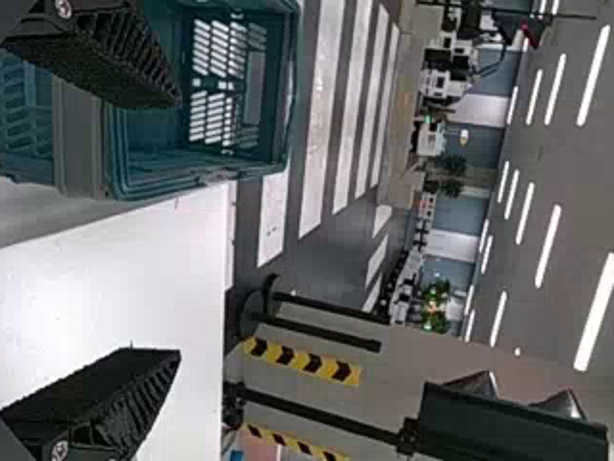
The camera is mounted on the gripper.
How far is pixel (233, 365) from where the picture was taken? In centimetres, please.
271.0 centimetres
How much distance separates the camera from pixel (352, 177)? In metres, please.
4.786 metres
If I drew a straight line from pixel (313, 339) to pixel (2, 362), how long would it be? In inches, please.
99.6 inches
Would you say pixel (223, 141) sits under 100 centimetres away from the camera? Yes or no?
yes
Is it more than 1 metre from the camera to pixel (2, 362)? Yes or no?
no
